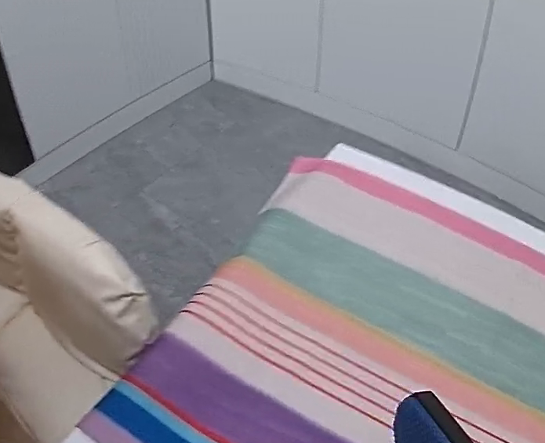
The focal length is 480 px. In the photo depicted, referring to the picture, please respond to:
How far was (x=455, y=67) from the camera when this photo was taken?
1.150m

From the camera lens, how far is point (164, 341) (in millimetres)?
390

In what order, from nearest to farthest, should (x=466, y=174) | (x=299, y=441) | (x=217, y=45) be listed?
1. (x=299, y=441)
2. (x=466, y=174)
3. (x=217, y=45)

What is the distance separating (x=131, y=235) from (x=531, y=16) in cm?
110.2

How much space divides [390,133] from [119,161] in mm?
794

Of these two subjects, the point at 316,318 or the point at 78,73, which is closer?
the point at 316,318

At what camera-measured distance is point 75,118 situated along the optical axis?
126.1 cm

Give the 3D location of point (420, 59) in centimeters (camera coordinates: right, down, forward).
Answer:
(40.5, -42.9, 120.0)

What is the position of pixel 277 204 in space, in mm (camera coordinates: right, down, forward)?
(6, -19, 532)

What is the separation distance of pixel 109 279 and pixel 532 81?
3.609ft

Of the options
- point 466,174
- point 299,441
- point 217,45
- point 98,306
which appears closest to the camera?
point 299,441

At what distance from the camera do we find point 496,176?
1246 mm

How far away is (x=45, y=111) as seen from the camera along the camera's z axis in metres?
1.158

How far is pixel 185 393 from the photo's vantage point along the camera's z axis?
35.9 centimetres

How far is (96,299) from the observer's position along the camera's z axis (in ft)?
1.214

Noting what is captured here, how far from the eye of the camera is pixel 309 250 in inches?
18.82

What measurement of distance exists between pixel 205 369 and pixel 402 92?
3.660 feet

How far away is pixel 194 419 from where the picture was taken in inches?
13.55

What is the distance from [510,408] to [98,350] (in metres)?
0.371

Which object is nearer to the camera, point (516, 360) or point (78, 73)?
point (516, 360)

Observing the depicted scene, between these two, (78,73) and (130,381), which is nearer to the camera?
(130,381)

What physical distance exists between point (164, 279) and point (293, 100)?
2.593 feet

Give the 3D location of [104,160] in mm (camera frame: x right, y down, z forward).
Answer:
(-479, -182, 1331)
